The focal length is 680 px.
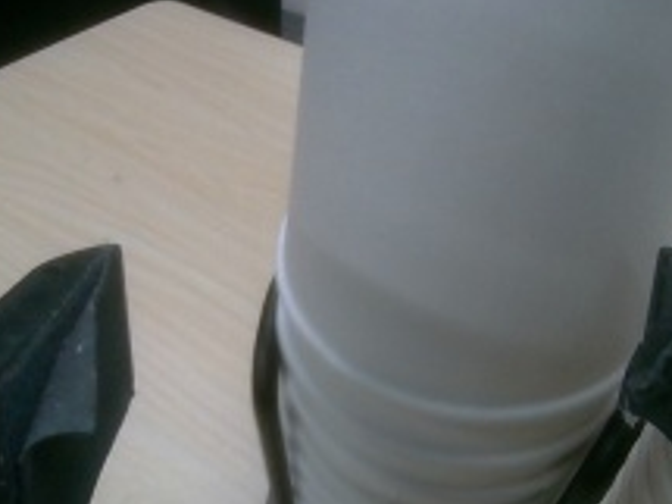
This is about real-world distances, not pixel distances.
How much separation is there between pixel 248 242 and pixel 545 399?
27.0 centimetres

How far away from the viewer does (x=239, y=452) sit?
0.291 m

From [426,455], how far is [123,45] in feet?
1.657

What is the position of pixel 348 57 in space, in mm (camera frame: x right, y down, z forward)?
(2, -33, 116)

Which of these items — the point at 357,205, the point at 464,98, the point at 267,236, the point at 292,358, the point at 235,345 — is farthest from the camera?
the point at 267,236

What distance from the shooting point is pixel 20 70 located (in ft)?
1.744

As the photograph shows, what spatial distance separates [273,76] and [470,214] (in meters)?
0.456

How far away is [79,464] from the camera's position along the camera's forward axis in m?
0.075

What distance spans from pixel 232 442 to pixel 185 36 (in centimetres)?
40.0

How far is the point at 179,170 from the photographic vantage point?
0.437 metres

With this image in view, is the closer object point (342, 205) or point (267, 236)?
point (342, 205)

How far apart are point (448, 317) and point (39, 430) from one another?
8.2 cm

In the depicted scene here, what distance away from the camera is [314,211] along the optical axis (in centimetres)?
13.4

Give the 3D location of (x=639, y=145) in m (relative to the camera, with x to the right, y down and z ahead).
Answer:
(0.051, -0.018, 0.115)

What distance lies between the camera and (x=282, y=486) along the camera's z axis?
0.197m

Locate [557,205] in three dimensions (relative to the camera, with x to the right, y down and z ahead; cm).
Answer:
(3.6, -0.8, 11.0)

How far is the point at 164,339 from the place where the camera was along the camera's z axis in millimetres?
335

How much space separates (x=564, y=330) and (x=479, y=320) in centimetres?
1.8

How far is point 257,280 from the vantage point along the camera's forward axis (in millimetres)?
366

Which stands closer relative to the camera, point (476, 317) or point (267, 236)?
point (476, 317)

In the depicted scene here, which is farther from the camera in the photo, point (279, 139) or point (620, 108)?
point (279, 139)

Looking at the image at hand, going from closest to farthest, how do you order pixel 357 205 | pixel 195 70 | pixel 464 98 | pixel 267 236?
pixel 464 98
pixel 357 205
pixel 267 236
pixel 195 70

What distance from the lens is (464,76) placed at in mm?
100
